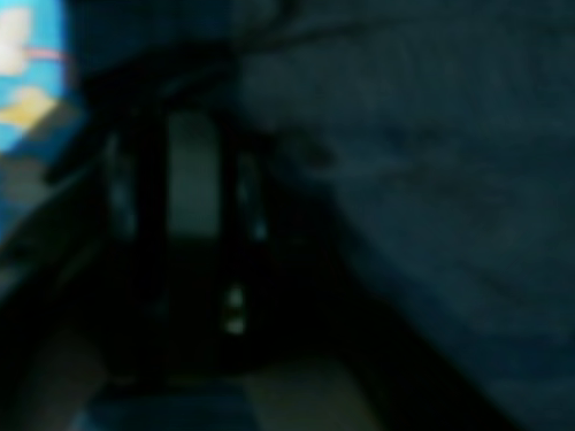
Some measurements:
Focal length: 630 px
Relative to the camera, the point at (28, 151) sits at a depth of 5.4 inches.
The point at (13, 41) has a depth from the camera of 5.1 inches.
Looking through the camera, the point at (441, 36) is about 4.8 inches away.
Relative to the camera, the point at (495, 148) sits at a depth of 5.2 inches.
